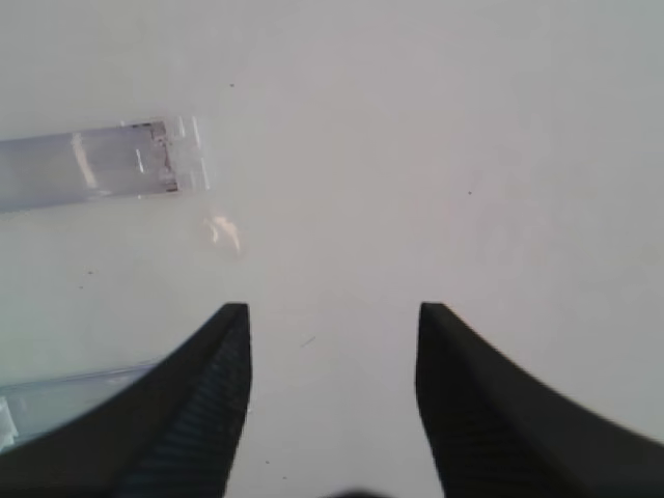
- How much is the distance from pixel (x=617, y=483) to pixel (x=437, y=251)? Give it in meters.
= 0.221
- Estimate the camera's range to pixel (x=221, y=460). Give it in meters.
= 0.096
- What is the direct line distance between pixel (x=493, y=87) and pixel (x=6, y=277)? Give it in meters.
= 0.260
